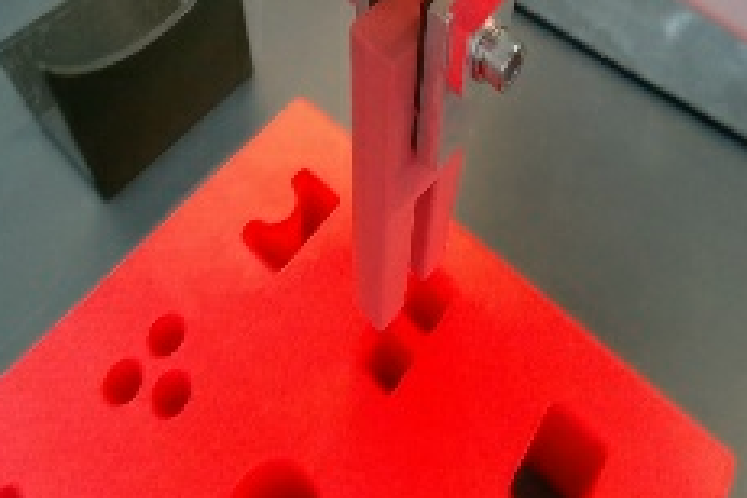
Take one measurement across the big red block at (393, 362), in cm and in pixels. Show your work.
Actual size ≈ 23.6 cm
Endpoints: (21, 362), (622, 362)
Apparent size = 622 − 21 = 601 px
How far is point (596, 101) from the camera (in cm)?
34.6
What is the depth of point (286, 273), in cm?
21.8
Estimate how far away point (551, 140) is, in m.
0.328
